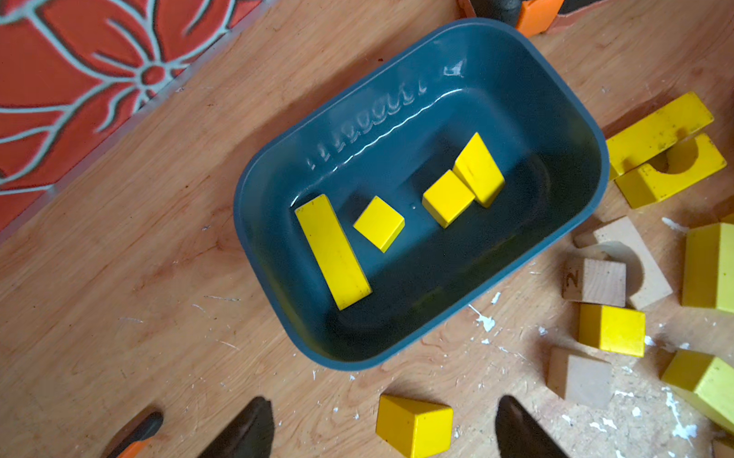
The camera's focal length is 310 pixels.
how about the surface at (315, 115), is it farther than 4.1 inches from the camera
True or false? True
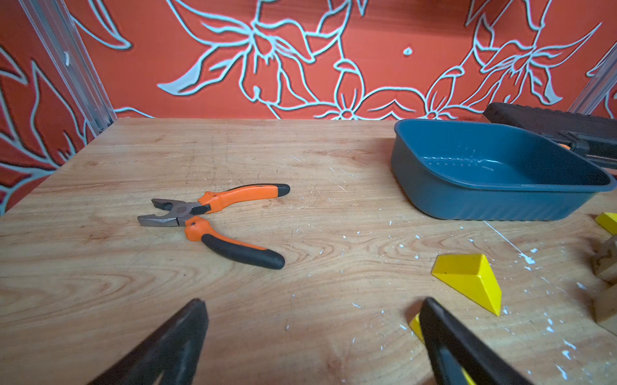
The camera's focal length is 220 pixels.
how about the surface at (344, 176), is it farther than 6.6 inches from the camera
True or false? True
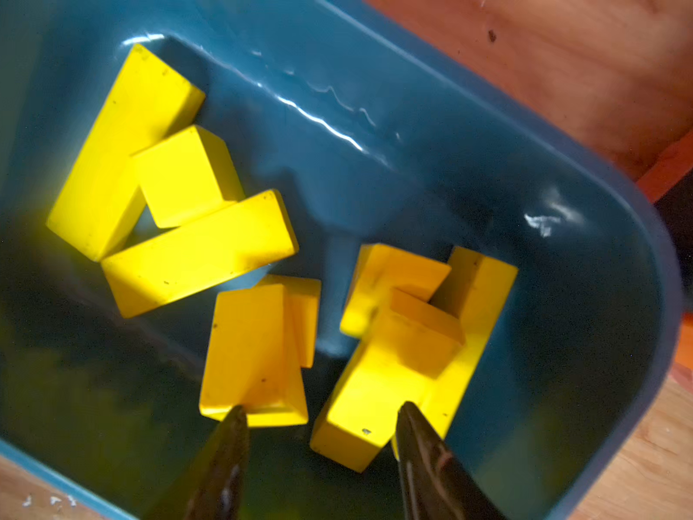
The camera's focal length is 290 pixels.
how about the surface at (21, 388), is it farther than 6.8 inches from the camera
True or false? False
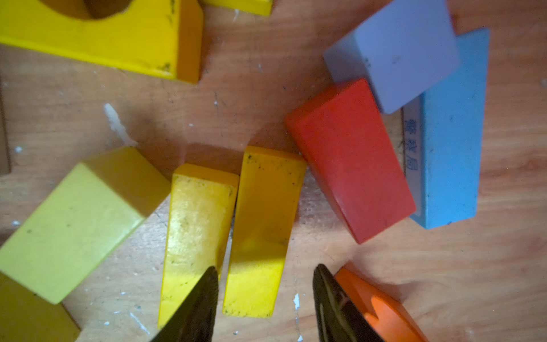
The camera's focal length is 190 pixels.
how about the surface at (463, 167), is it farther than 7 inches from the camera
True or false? False
